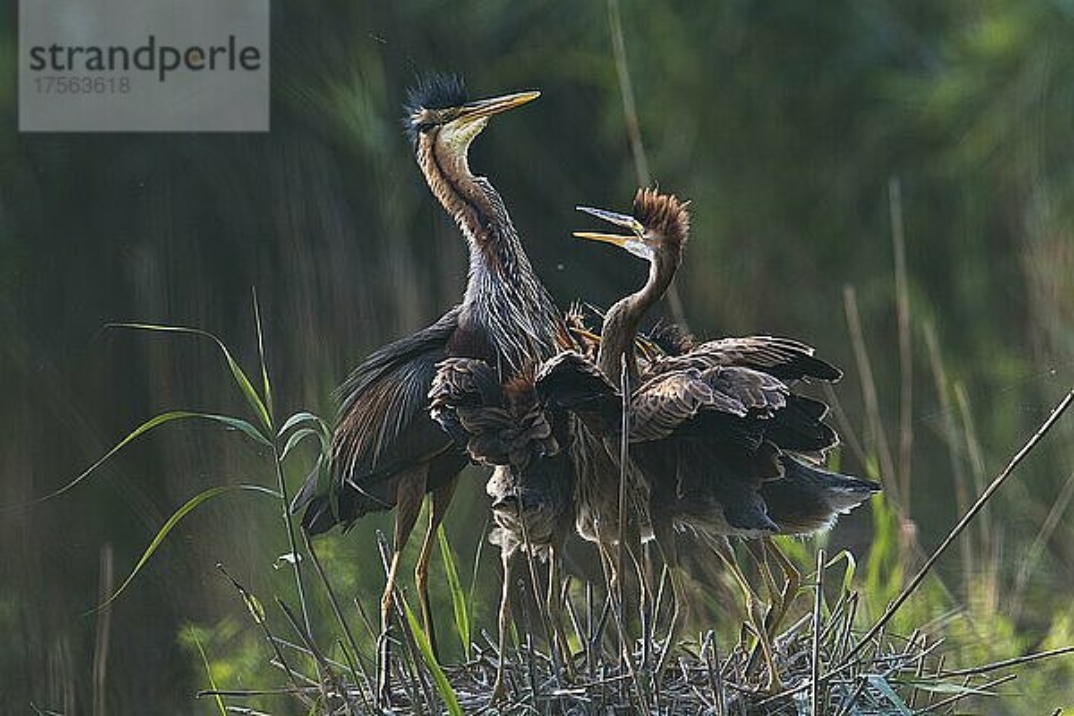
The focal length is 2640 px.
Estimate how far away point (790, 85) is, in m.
4.167
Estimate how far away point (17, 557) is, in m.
4.162
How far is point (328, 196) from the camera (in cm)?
415.3
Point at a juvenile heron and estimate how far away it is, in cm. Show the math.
Position in the image: (407, 366)
Endpoints: (380, 693), (498, 97)
Apparent size = √((498 − 380)² + (693 − 97)²) = 608 px
Physical size ≈ 86.3 cm
Depth = focal length × physical size ÷ apparent size = 2640 × 86.3 ÷ 608 = 374.7 cm
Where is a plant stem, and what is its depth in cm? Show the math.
Position in the image: (290, 536)
Endpoints: (272, 439), (310, 636)
Apparent size = √((310 − 272)² + (636 − 439)²) = 201 px
Physical size ≈ 27.1 cm
Depth = focal length × physical size ÷ apparent size = 2640 × 27.1 ÷ 201 = 355.9 cm
